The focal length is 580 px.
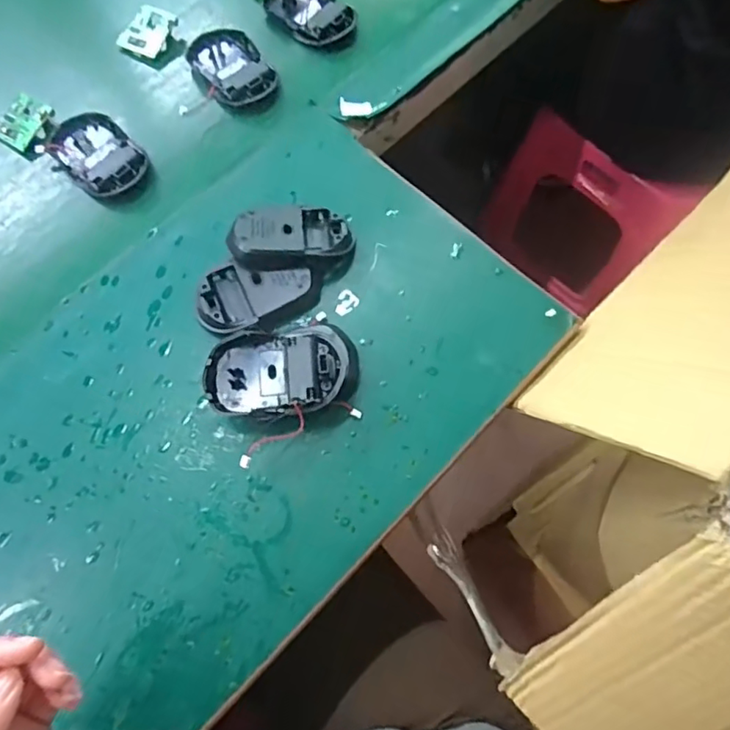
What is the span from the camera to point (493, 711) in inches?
18.94

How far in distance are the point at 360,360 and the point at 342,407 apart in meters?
0.040

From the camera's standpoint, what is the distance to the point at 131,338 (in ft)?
1.465

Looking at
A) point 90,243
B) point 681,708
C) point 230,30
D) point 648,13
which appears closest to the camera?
point 681,708

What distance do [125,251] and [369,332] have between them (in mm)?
208

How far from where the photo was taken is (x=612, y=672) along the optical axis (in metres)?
0.329

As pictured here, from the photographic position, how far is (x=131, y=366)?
1.434ft

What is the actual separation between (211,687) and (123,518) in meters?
0.124

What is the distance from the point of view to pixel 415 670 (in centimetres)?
48.1

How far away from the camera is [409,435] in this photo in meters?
0.418

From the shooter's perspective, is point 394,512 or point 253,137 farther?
point 253,137

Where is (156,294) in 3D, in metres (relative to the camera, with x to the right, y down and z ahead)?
(-0.164, -0.055, 0.458)

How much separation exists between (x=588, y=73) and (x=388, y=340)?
52.4 centimetres

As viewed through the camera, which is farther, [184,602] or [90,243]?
[90,243]

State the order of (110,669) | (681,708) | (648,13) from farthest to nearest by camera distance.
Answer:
(648,13) > (110,669) > (681,708)

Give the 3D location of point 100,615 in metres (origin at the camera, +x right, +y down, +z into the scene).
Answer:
(-0.172, 0.163, 0.380)

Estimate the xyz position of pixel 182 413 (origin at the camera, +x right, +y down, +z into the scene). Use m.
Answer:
(-0.133, 0.036, 0.426)

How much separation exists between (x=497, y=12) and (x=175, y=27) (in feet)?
1.007

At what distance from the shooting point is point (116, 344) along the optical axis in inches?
17.52

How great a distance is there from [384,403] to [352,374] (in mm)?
32

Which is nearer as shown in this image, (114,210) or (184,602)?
(184,602)

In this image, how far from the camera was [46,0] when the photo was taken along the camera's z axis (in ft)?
2.049

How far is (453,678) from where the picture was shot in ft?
1.593
